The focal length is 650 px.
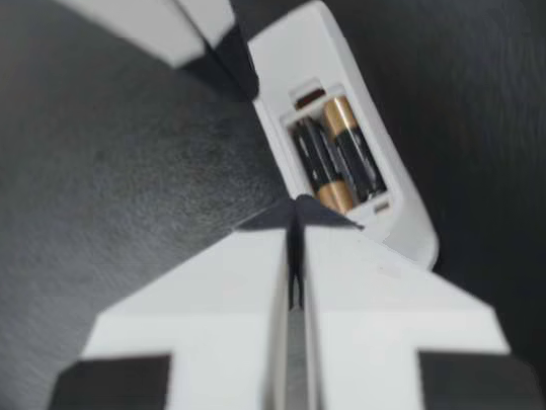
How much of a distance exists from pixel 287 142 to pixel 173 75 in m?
0.103

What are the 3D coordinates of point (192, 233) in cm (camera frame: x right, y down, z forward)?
(-3.9, 1.4, 31.9)

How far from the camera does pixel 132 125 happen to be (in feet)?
1.168

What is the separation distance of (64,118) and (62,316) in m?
0.117

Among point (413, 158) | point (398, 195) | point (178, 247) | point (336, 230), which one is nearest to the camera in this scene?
point (336, 230)

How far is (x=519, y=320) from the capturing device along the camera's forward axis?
0.246 m

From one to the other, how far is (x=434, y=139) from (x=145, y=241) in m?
0.151

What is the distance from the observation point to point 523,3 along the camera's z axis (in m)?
0.281

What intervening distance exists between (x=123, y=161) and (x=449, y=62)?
17.6 centimetres

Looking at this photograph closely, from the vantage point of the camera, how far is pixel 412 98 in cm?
29.0

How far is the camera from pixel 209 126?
0.334 m

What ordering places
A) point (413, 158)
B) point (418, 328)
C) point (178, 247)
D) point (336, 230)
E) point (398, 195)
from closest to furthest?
point (418, 328)
point (336, 230)
point (398, 195)
point (413, 158)
point (178, 247)

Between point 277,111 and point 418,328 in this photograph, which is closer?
point 418,328

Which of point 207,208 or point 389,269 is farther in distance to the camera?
point 207,208

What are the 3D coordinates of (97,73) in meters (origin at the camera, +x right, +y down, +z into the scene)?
(-0.101, -0.076, 0.378)

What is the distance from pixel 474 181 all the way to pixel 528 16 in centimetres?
7.7

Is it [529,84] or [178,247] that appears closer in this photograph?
[529,84]

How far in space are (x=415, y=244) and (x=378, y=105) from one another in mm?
75

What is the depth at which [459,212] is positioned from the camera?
0.877 feet

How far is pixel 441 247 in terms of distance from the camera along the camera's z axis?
267 millimetres

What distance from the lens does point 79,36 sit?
1.290 feet

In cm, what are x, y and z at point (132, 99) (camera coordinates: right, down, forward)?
(-7.8, -5.8, 36.1)

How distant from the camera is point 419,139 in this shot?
0.283m
